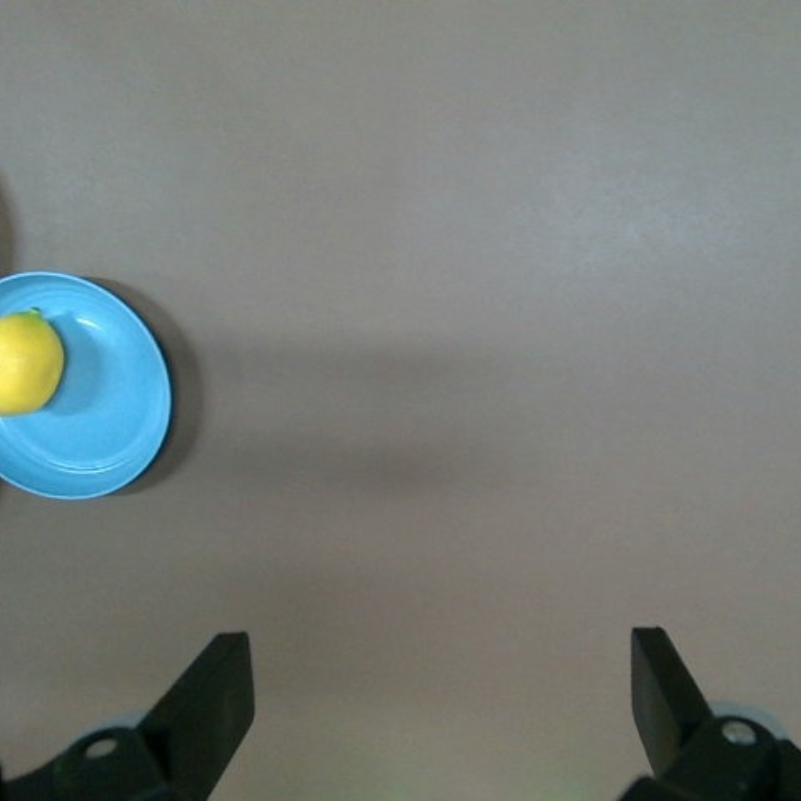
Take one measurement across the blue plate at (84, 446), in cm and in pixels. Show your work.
Physical span ≈ 19.8 cm
Edge pixels: (60, 274), (60, 498)
Apparent span = 498 − 274 = 224 px
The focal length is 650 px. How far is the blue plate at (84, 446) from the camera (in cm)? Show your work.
Depth = focal length × physical span / apparent span = 650 × 19.8 / 224 = 57.5 cm
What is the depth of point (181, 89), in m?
0.514
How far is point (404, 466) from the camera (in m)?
0.574
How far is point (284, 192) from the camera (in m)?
0.528
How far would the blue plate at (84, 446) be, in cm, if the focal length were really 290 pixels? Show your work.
Depth = focal length × physical span / apparent span = 290 × 19.8 / 224 = 25.6 cm
